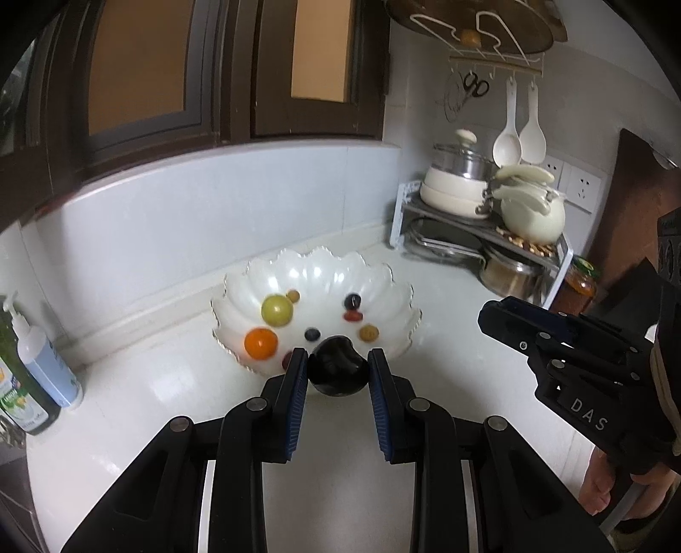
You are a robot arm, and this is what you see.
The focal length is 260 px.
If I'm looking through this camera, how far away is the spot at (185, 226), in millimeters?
Estimated at 336 millimeters.
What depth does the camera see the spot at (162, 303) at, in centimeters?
Looks like 35.2 centimeters.
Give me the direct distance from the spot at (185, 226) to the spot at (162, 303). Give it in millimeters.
That's roughly 129 millimeters.
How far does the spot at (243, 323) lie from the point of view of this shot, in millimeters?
Maybe 362 millimeters.
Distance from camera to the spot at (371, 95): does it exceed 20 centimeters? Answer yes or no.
yes
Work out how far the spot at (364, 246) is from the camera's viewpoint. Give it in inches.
I'd say 24.8 inches.
